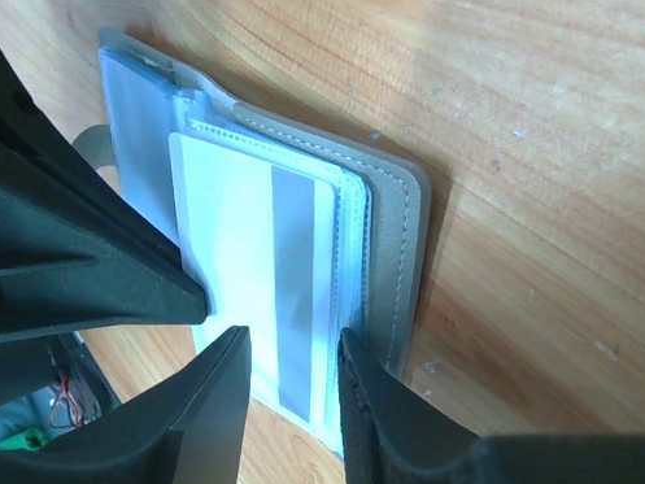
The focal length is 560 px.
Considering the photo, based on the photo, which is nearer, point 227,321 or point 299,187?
point 299,187

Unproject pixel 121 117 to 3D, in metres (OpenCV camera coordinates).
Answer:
(-0.073, -0.045, 0.202)

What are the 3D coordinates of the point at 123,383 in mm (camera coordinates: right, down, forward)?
(-135, 96, 371)

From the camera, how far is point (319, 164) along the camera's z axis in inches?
5.00

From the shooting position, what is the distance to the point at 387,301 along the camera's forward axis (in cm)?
13.2

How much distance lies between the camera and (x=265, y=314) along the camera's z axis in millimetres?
163

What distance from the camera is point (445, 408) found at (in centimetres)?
13.4

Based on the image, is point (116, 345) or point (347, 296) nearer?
point (347, 296)

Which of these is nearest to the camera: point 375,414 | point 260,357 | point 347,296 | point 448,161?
point 375,414

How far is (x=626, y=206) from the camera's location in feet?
0.292

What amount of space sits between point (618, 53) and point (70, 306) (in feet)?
0.533

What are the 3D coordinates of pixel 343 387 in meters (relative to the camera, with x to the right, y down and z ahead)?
(0.005, 0.032, 0.123)

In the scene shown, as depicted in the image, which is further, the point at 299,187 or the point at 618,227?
the point at 299,187

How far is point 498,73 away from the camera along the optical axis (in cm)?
9.9

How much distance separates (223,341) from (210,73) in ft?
0.287

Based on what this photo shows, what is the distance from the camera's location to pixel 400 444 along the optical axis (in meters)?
0.071

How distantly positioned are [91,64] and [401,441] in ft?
0.749

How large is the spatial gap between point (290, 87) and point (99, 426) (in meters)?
0.096

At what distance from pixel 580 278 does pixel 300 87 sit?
3.17 inches

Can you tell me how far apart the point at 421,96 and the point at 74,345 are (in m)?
0.407

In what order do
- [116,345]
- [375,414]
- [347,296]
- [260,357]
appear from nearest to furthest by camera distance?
1. [375,414]
2. [347,296]
3. [260,357]
4. [116,345]

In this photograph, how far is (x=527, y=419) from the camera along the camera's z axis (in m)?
0.116

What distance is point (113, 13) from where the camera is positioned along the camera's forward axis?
212 millimetres
